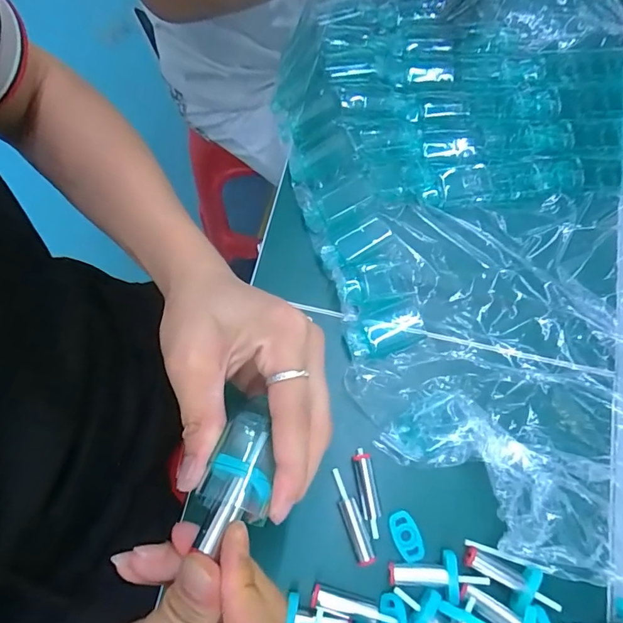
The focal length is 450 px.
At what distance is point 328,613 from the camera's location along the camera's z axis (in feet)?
0.96

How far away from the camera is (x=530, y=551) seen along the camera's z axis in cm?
29.1

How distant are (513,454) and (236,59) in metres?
0.54

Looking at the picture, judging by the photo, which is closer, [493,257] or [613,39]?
[493,257]

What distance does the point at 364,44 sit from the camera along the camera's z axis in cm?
43.1

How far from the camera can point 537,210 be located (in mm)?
381

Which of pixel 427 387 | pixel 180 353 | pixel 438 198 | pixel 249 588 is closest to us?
pixel 249 588

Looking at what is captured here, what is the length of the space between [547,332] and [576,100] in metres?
0.25

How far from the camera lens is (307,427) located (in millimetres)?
204

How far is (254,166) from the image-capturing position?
0.68 meters

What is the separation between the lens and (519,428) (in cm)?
30.4

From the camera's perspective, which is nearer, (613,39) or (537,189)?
(537,189)

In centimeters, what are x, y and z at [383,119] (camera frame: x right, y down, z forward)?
(6.3, -17.0, 39.4)

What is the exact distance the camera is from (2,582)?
345 millimetres

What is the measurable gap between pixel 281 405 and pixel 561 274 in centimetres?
26.7

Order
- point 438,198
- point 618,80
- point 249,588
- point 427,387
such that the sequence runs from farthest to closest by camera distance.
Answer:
1. point 618,80
2. point 438,198
3. point 427,387
4. point 249,588

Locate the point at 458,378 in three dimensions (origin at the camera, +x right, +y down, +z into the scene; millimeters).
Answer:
(110, 50, 335)

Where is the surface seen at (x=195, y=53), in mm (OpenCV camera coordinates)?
(-144, -320, 554)

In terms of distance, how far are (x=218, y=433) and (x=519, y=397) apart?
0.701 ft

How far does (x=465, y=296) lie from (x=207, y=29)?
17.54 inches

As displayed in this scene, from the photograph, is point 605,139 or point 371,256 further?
point 605,139

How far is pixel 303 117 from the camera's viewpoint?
405mm
